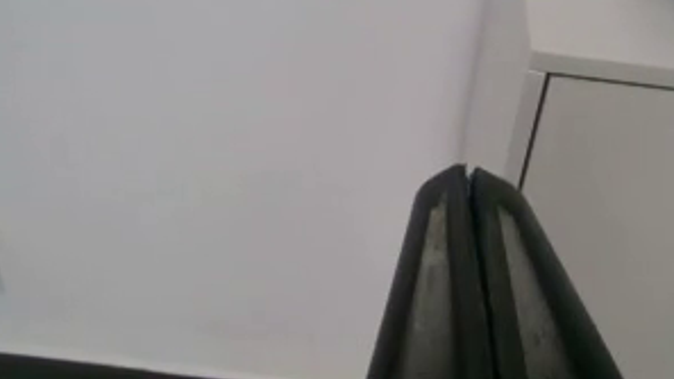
What distance is the spot at (178,305) from the camera at? (in centimetres) Number only.
=> 91.2
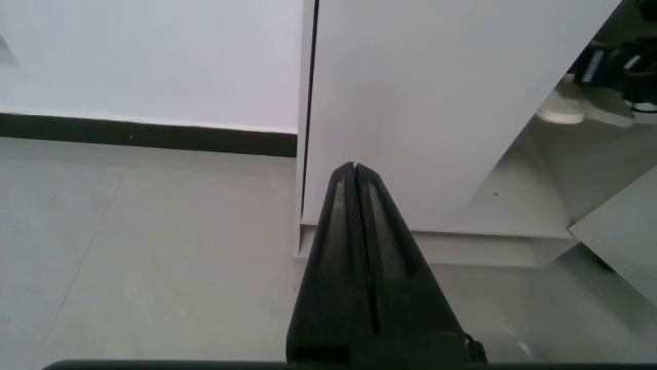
What distance is the spot at (126,350) from the camera at? (in centimetres) Number only.
=> 51.3
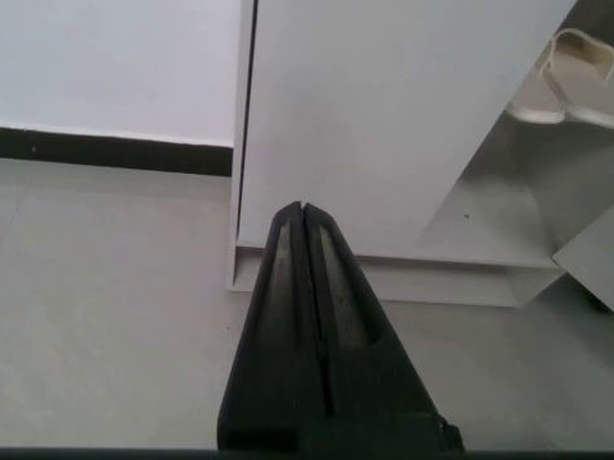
What distance is the spot at (494,403) from the camera at? (in centimetres) Number only.
=> 64.7
